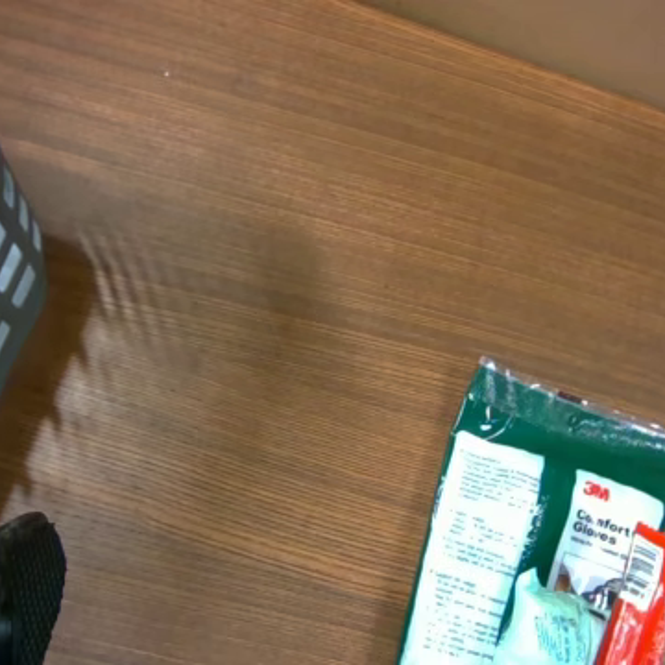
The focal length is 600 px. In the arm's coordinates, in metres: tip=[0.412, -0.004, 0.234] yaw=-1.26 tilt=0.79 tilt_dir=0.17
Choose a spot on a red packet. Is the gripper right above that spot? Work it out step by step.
Red packet: at (640, 627)
Going straight down, the gripper lands at: (309, 535)
Gap right in the picture ≈ 0.176 m
Gap up in the picture ≈ -0.046 m
Picture right, in the arm's axes = (cos(yaw), sin(yaw)) = (cos(-1.26), sin(-1.26)) = (0.306, -0.952)
Picture up, in the arm's axes = (-sin(yaw), cos(yaw)) = (0.952, 0.306)
Move = gap right × picture right + gap up × picture up = 0.176 × (0.306, -0.952) + (-0.046) × (0.952, 0.306) = (0.010, -0.182) m
Goal = tip + move = (0.412, -0.004) + (0.010, -0.182) = (0.422, -0.186) m
Length of the move = √(0.010² + (-0.182)²) = 0.182 m
Lined up (within 0.02 m)? 0.182 ≥ 0.02, so no
